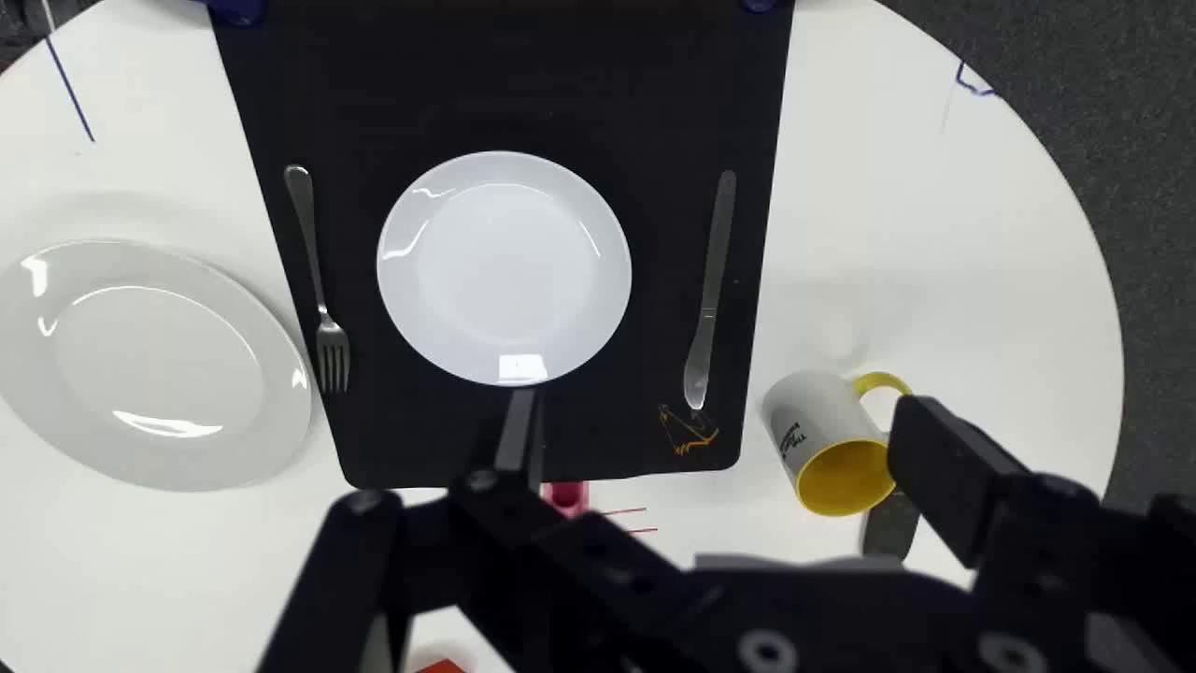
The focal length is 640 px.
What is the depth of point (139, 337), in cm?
50.5
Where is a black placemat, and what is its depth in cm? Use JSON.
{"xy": [578, 85], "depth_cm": 43.1}
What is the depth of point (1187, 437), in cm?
164.1
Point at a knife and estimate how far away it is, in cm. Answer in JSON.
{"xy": [713, 290], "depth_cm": 51.3}
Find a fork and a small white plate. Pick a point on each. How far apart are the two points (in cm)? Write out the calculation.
Fork: pixel (314, 271), depth ≈ 48.2 cm
Small white plate: pixel (505, 271), depth ≈ 49.1 cm
Difference in the image plane ≈ 14.3 cm
Depth difference = 49.1 - 48.2 = 0.9 cm
Straight-line distance = sqrt(difference in the image plane^2 + depth difference^2) = sqrt(14.3^2 + 0.9^2) = 14.3 cm
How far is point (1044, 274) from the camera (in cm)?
52.5
